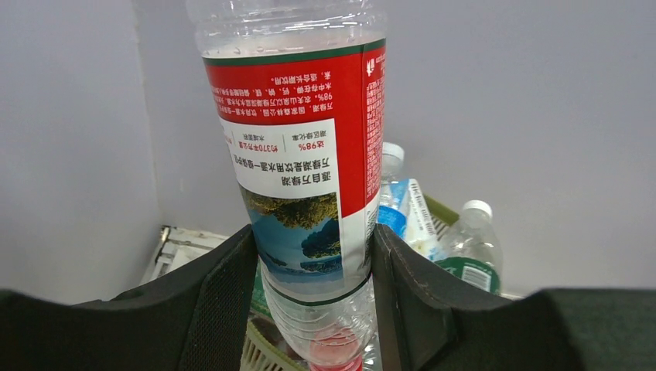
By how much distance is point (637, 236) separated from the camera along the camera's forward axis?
0.587 metres

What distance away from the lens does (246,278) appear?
12.5 centimetres

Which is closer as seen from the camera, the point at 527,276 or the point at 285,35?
the point at 285,35

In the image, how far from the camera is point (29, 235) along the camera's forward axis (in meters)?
0.271

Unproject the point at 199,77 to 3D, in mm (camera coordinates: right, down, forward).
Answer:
(-157, -135, 400)

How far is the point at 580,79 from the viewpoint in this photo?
37.8cm

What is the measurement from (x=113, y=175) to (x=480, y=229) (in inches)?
16.37

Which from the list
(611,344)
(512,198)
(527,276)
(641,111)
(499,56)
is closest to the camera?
(611,344)

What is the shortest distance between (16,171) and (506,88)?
0.473 meters

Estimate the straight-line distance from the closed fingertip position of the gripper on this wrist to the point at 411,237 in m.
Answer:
0.217

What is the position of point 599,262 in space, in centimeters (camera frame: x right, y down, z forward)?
(52.9, 14.3, 65.3)

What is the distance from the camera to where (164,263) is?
0.571 meters

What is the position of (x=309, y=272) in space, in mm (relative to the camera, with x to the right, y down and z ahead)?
(-8, 30, 124)

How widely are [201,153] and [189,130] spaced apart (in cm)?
4.2

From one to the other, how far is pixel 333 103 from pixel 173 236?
597 millimetres

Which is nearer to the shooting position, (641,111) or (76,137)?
(76,137)

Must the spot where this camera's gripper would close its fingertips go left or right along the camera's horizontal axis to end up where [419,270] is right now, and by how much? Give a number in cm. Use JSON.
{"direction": "right", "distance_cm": 3.1}

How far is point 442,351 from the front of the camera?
59mm

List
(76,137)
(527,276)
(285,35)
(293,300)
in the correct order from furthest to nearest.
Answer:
1. (527,276)
2. (76,137)
3. (293,300)
4. (285,35)

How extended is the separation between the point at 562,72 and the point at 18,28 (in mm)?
490

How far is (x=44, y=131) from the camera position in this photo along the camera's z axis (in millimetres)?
260

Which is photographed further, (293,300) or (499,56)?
(499,56)

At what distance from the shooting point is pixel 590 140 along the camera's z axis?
1.432ft

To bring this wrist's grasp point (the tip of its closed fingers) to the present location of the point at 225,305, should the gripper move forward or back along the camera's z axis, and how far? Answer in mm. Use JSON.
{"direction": "back", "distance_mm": 49}

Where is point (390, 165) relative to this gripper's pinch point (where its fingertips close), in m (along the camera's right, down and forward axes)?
(0.068, -0.044, 0.195)

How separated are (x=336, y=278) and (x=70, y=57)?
295mm

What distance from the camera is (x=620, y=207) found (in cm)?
53.4
